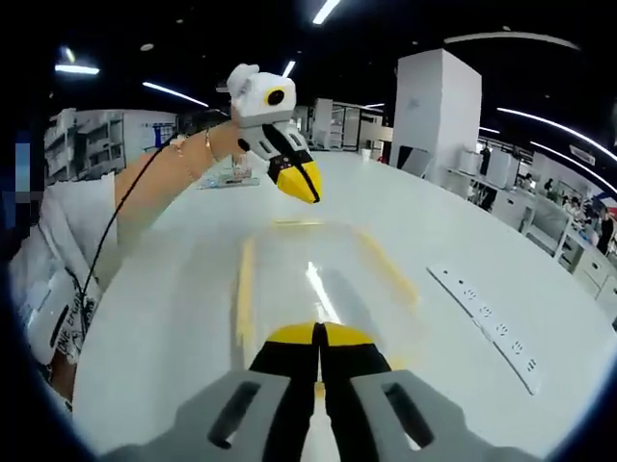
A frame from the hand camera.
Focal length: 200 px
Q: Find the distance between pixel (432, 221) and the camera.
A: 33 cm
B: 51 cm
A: B
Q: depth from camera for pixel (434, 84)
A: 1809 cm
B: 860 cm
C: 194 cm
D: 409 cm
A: C
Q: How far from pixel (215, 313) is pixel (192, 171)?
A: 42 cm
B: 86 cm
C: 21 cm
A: C
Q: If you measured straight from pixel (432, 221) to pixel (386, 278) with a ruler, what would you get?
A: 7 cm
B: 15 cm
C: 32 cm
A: C
